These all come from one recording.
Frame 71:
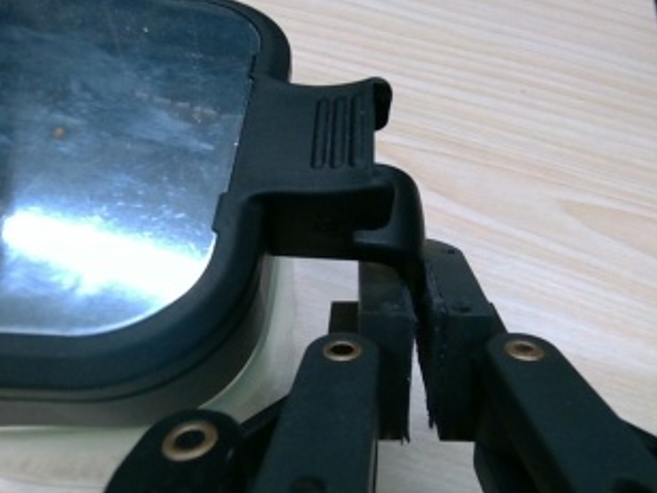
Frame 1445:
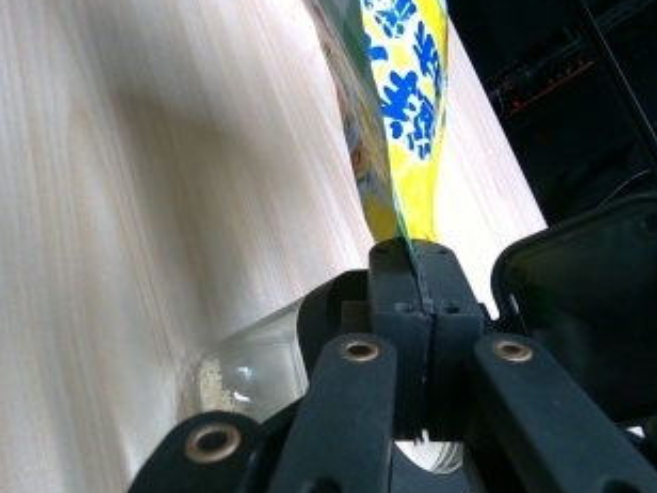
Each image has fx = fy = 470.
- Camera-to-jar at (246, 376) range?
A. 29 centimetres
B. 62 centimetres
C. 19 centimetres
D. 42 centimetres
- C
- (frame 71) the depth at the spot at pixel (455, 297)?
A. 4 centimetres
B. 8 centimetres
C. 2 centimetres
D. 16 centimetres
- B
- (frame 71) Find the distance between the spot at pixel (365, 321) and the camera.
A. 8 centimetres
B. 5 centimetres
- A
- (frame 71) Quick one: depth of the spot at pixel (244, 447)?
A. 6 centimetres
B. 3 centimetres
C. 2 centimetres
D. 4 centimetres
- A
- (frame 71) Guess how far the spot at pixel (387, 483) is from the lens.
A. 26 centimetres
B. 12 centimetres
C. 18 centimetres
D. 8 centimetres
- B
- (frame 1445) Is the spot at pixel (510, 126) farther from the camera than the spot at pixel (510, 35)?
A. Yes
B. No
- A
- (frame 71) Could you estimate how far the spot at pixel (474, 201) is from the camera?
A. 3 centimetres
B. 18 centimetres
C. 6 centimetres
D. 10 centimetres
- B
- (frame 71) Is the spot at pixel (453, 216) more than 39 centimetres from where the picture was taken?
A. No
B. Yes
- A
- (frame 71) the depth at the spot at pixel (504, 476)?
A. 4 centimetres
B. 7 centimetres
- B
